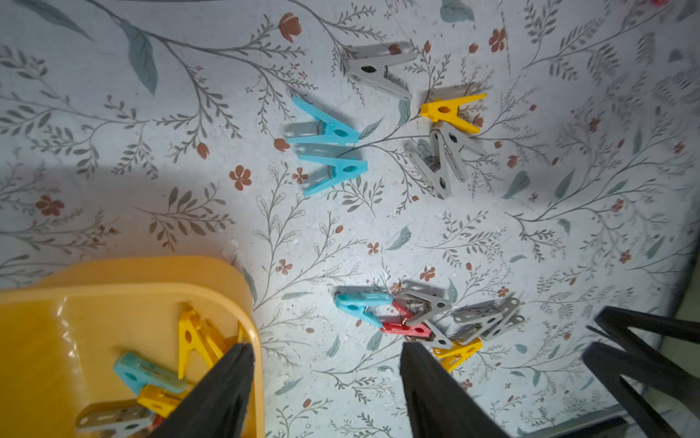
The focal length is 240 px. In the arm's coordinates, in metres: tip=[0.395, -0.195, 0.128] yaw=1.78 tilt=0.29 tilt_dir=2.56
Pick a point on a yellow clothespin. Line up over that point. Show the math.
Yellow clothespin: pixel (441, 110)
Going straight down, the gripper lands at: (302, 238)
Error right in the picture ≈ 0.123 m
Error up in the picture ≈ 0.102 m
Picture right, in the arm's axes = (cos(yaw), sin(yaw)) = (cos(1.78), sin(1.78)) = (-0.208, 0.978)
Picture up, in the arm's axes = (-sin(yaw), cos(yaw)) = (-0.978, -0.208)
Move = error right × picture right + error up × picture up = 0.123 × (-0.208, 0.978) + 0.102 × (-0.978, -0.208) = (-0.125, 0.099) m
Target = tip + move = (0.395, -0.195) + (-0.125, 0.099) = (0.270, -0.096) m
Length of the move = √((-0.125)² + 0.099²) = 0.159 m
Lined up already (within 0.02 m)? 0.159 ≥ 0.02, so no
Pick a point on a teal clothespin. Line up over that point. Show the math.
Teal clothespin: pixel (339, 134)
Going straight down, the gripper lands at: (302, 238)
Error right in the picture ≈ 0.031 m
Error up in the picture ≈ 0.082 m
Picture right, in the arm's axes = (cos(yaw), sin(yaw)) = (cos(1.78), sin(1.78)) = (-0.208, 0.978)
Picture up, in the arm's axes = (-sin(yaw), cos(yaw)) = (-0.978, -0.208)
Move = error right × picture right + error up × picture up = 0.031 × (-0.208, 0.978) + 0.082 × (-0.978, -0.208) = (-0.087, 0.013) m
Target = tip + move = (0.395, -0.195) + (-0.087, 0.013) = (0.308, -0.182) m
Length of the move = √((-0.087)² + 0.013²) = 0.088 m
Lined up already (within 0.02 m)? 0.088 ≥ 0.02, so no
